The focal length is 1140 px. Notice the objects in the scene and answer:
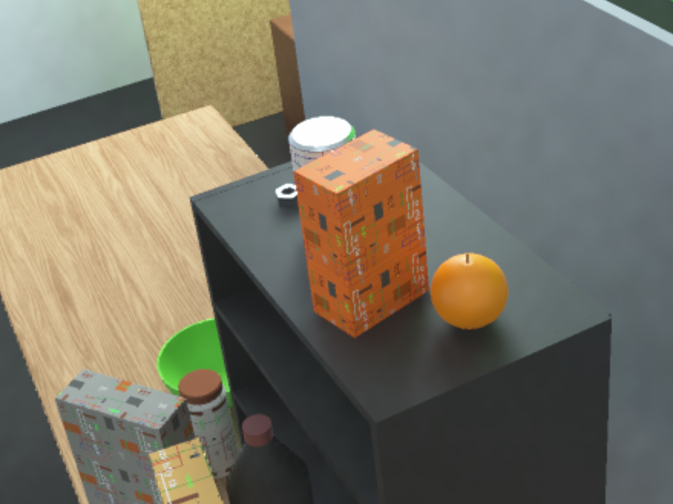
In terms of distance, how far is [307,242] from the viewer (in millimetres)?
1034

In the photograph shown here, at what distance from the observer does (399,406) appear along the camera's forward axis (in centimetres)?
96.6

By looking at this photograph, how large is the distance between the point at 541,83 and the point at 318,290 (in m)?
0.653

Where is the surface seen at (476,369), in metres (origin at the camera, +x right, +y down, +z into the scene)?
(0.122, 0.103, 0.994)

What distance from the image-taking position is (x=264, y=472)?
1159 mm

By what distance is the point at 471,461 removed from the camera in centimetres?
103.6

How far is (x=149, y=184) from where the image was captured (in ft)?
7.178

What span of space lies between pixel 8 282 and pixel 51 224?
18.0 cm

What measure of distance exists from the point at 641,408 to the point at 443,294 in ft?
2.366

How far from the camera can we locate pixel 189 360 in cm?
170.0

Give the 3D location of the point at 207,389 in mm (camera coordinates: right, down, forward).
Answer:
(-164, 176, 1452)

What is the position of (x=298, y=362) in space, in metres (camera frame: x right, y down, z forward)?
(-0.042, 0.121, 1.249)

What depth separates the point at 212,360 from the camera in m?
1.713

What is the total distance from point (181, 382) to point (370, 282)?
0.515m

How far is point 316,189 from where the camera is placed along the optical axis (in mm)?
979

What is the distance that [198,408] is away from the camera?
1452 millimetres
